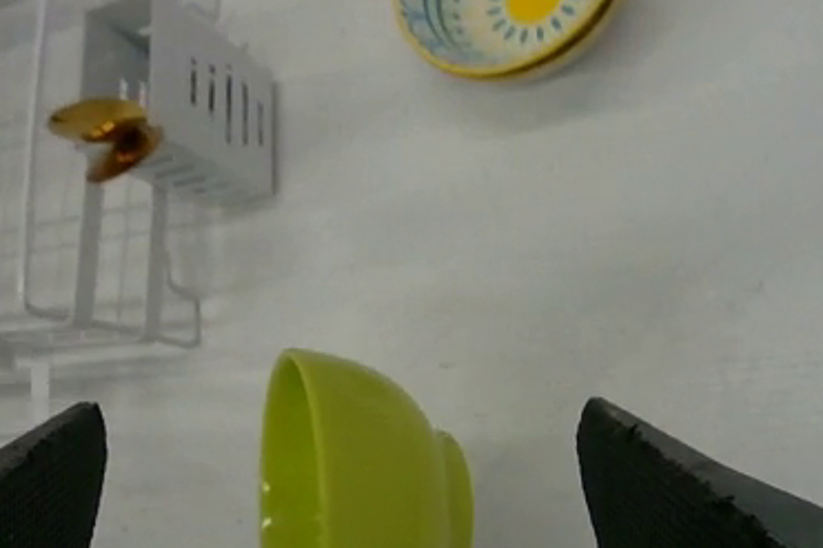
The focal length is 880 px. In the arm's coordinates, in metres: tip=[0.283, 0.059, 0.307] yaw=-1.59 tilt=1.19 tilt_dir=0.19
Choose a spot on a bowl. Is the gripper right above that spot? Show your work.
Bowl: pixel (364, 489)
Going straight down, the gripper lands at: (652, 474)
Error right in the picture ≈ -0.050 m
Error up in the picture ≈ -0.011 m
Picture right, in the arm's axes = (cos(yaw), sin(yaw)) = (cos(-1.59), sin(-1.59)) = (-0.019, -1.000)
Picture up, in the arm's axes = (-sin(yaw), cos(yaw)) = (1.000, -0.019)
Move = error right × picture right + error up × picture up = -0.050 × (-0.019, -1.000) + (-0.011) × (1.000, -0.019) = (-0.010, 0.050) m
Goal = tip + move = (0.283, 0.059) + (-0.010, 0.050) = (0.273, 0.109) m
Length of the move = √((-0.010)² + 0.050²) = 0.051 m
Lined up (within 0.02 m)? 0.051 ≥ 0.02, so no
